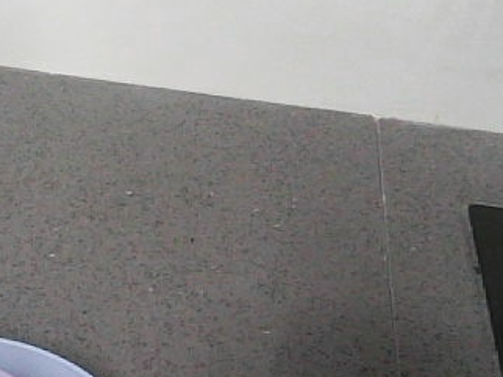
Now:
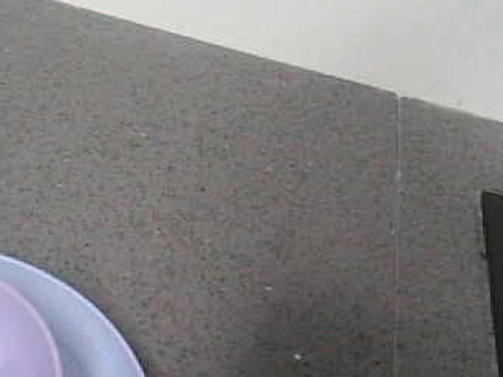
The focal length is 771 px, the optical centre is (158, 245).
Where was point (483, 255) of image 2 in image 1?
[477, 270]
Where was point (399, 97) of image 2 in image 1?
[376, 120]
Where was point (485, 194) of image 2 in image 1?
[472, 207]
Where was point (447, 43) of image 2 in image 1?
[415, 62]
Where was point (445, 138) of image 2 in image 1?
[427, 154]
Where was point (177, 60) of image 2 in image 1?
[154, 112]
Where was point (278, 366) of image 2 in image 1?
out of view
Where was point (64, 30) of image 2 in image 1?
[42, 98]
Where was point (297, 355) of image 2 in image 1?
out of view
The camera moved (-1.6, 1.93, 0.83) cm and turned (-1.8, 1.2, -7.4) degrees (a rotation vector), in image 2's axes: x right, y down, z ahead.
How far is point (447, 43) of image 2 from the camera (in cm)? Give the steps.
Same point in image 1: (415, 62)
Lens distortion: small
Corrected for the turn = (415, 62) rotated by (1.8, -1.2, 7.4) degrees = (422, 71)
Disparity in y = 71 - 43 = 28 px
Pixels from centre = 71 - 245 = -174 px
Depth = (focal length * move down - pixels from centre * move ahead) / disparity = (771 * 1.93 - (-174) * 0.83) / 28 = (1488.03 - (-144.42)) / 28 = 1632.45 / 28 = 58.3 cm
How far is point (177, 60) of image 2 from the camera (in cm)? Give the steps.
Same point in image 1: (154, 112)
Lens distortion: small
Corrected for the turn = (154, 112) rotated by (1.8, -1.2, 7.4) degrees = (157, 87)
Disparity in y = 87 - 60 = 27 px
Pixels from centre = 87 - 245 = -158 px
Depth = (focal length * move down - pixels from centre * move ahead) / disparity = (771 * 1.93 - (-158) * 0.83) / 27 = (1488.03 - (-131.14)) / 27 = 1619.17 / 27 = 60.0 cm
